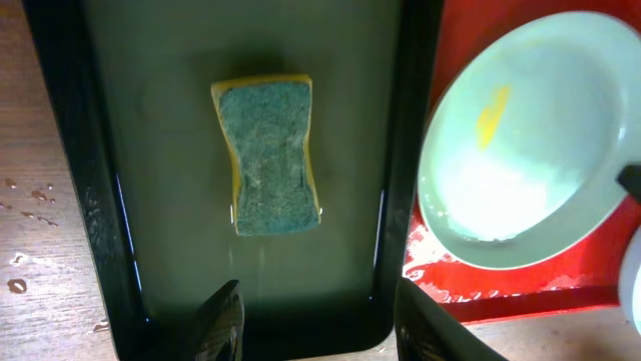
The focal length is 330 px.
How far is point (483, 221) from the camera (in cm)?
26.6
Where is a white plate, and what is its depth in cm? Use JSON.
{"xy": [533, 140], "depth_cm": 24.6}
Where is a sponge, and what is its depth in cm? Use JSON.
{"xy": [263, 103], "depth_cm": 17.6}
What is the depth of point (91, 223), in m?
0.17
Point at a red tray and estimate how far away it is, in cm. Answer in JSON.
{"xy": [568, 284], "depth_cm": 31.4}
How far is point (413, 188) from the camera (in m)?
0.21
